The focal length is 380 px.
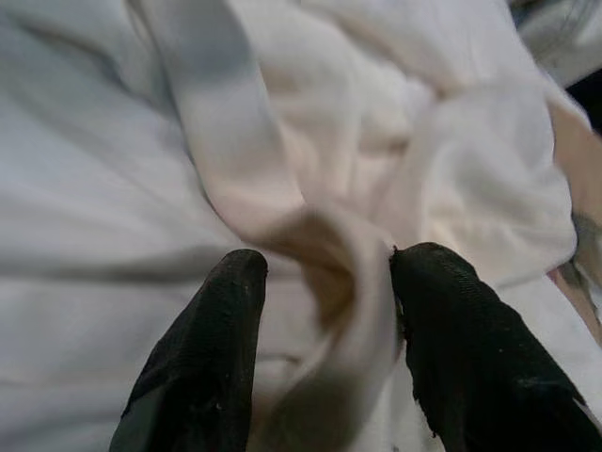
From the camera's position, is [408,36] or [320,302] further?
[408,36]

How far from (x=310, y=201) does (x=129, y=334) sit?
0.066 metres

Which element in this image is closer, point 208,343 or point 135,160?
point 208,343

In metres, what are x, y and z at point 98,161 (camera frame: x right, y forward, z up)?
(-0.055, 0.103, 0.017)

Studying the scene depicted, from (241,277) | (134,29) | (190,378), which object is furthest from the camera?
(134,29)

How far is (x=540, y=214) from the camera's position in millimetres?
140

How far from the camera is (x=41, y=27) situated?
104 millimetres

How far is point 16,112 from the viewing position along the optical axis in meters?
0.095

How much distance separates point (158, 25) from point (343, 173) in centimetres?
7.6

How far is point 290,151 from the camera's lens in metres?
0.132

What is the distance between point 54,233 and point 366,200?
95mm

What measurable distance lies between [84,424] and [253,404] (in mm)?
35

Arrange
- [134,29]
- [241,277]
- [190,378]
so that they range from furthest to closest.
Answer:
[134,29], [241,277], [190,378]

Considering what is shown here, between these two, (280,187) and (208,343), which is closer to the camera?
(208,343)

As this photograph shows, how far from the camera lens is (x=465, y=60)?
168 mm

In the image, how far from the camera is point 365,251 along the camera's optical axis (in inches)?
4.16

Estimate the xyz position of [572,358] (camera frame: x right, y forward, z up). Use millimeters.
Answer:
(102, 140, -50)

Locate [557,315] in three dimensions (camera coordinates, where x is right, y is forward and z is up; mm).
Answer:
(101, 147, -36)

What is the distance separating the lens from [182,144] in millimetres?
119

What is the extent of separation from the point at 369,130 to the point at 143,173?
0.262 feet

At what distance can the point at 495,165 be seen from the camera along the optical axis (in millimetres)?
139

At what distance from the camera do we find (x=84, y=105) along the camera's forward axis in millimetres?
107
